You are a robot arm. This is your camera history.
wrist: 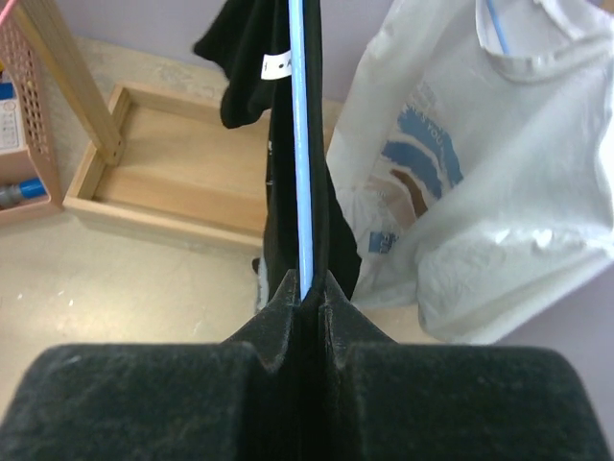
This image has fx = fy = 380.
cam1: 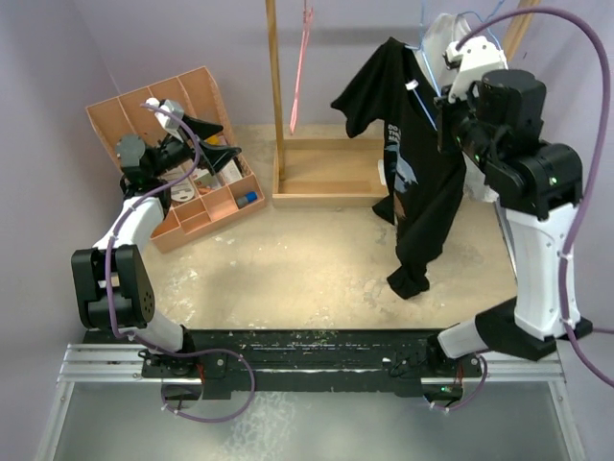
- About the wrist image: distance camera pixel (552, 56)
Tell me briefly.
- Roughly 28.4 cm.
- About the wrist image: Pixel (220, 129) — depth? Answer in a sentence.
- The camera is 67.8 cm from pixel (220, 129).
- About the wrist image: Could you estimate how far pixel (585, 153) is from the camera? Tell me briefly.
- Close to 26.9 cm.
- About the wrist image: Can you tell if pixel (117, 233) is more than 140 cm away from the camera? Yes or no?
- no
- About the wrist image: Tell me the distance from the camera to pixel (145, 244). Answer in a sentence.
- That's 60.0 cm.
